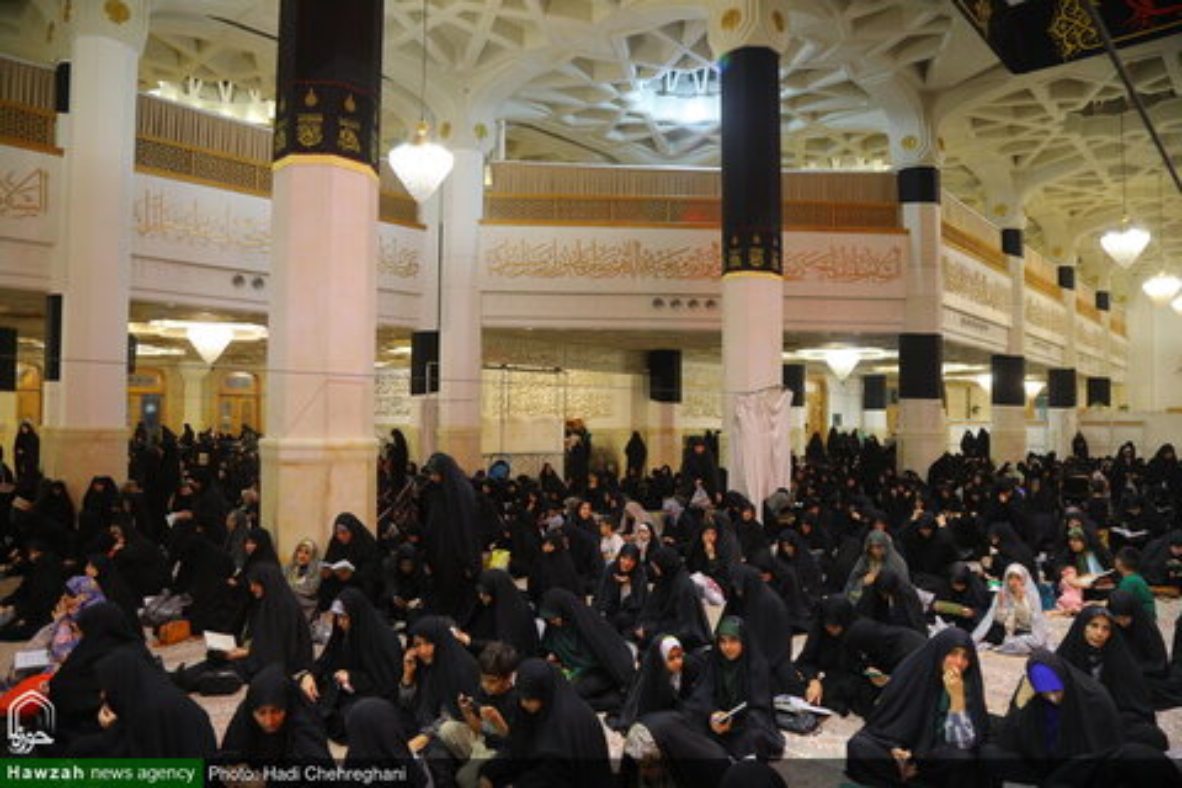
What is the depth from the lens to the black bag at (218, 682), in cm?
361.5
